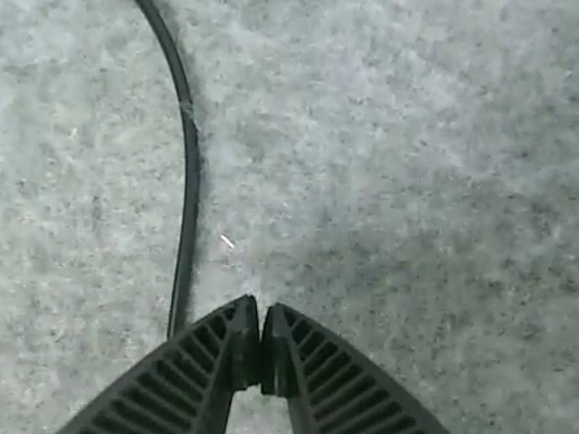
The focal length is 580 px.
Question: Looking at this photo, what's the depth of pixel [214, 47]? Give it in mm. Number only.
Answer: 171

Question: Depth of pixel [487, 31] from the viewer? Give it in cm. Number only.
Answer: 16.2

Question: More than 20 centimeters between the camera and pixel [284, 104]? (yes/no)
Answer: No.

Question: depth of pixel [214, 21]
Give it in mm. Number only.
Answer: 172

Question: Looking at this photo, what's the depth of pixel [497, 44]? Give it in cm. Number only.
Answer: 16.1

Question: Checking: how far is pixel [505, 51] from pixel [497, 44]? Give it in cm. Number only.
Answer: 0.3

